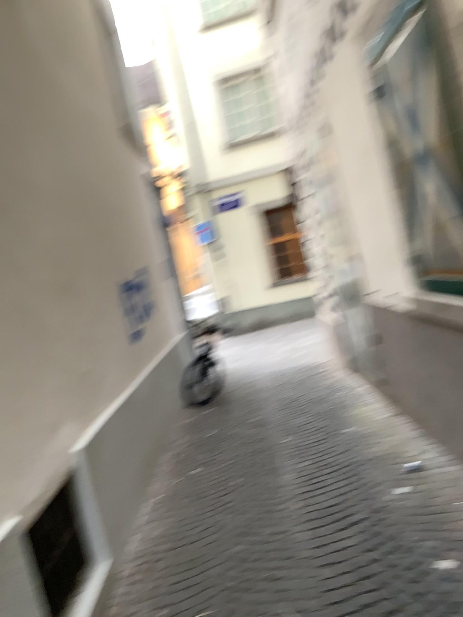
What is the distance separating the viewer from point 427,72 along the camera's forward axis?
2.50 meters

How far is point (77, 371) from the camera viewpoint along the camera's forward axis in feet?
9.54

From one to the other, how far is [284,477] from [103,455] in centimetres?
139

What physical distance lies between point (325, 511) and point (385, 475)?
517 millimetres

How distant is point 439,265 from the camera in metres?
2.88

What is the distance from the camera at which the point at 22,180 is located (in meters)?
2.74

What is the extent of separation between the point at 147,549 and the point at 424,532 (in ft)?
4.93

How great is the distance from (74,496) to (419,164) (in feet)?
8.16

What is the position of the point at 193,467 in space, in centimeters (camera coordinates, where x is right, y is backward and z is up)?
(-31, -411, -128)

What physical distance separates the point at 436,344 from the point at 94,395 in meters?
2.14

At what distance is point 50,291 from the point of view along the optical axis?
2.76 m

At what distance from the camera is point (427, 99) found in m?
2.56

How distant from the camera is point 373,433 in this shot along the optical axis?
4059mm

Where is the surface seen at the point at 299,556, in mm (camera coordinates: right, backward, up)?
(340, -2641, -1275)

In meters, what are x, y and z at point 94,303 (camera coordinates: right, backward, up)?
(-0.97, -3.62, 0.02)

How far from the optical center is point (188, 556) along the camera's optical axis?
2811 mm

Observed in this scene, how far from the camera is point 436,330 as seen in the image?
324 cm

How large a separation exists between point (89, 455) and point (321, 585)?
129cm

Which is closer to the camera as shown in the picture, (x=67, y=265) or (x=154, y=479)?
(x=67, y=265)
